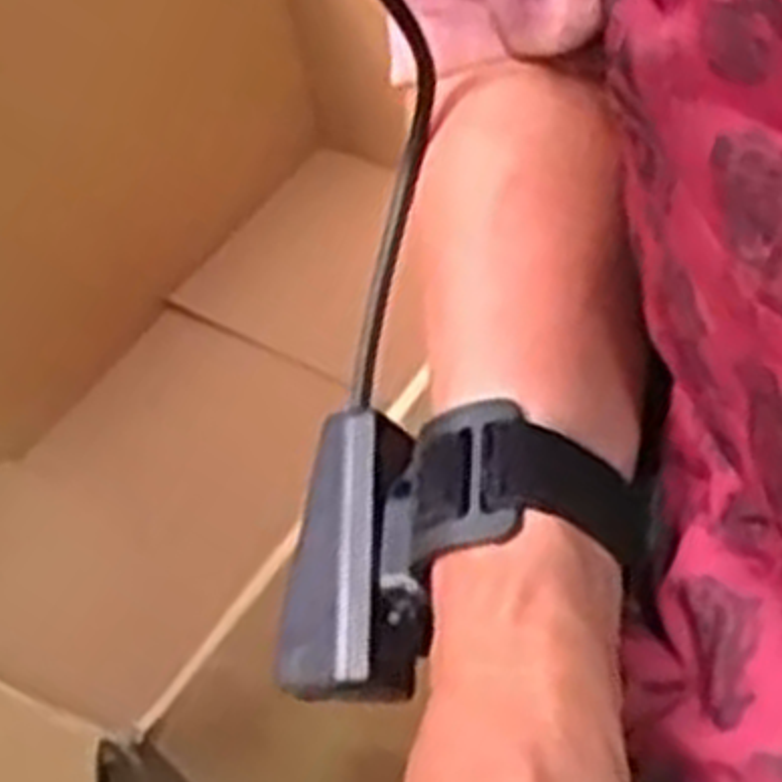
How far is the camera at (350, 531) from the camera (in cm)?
39.3
